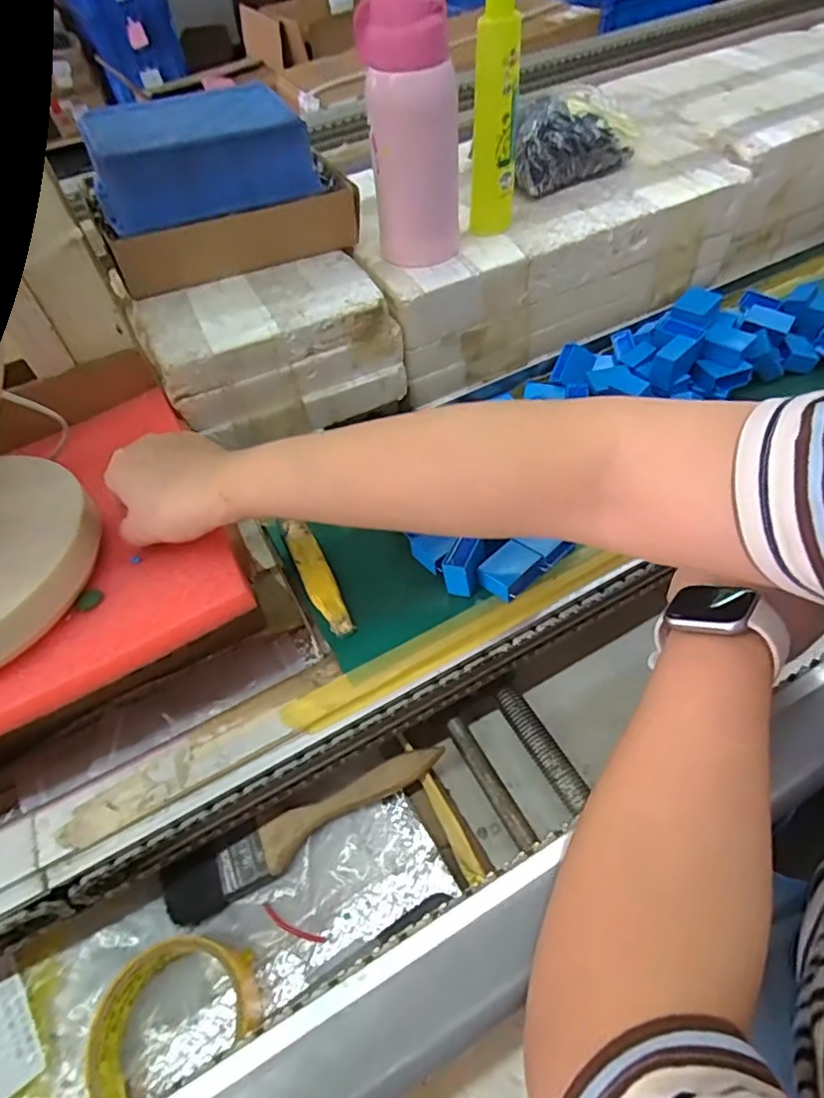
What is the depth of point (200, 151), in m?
0.51
